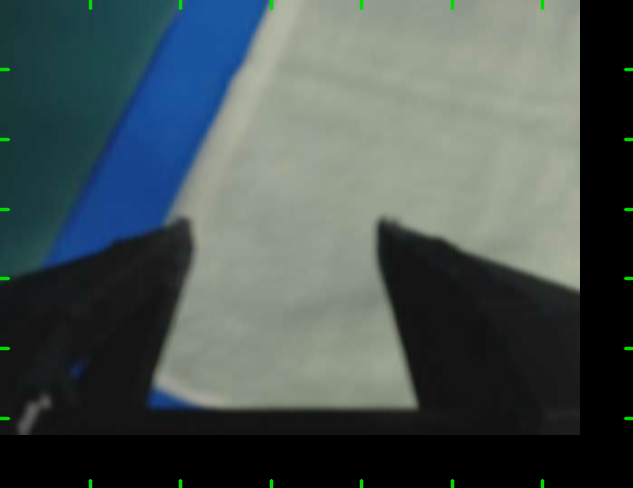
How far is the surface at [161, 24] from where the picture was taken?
about 33.0cm
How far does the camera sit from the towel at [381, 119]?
about 30.6cm
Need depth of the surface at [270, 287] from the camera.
about 30.4cm
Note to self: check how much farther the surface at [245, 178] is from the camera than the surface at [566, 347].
about 22.5cm
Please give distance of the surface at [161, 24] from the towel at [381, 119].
about 13.7cm
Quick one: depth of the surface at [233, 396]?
about 30.0cm
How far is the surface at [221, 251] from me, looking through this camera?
about 31.0cm
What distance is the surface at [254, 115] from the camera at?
about 31.8cm
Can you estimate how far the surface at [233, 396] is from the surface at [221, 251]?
about 7.6cm
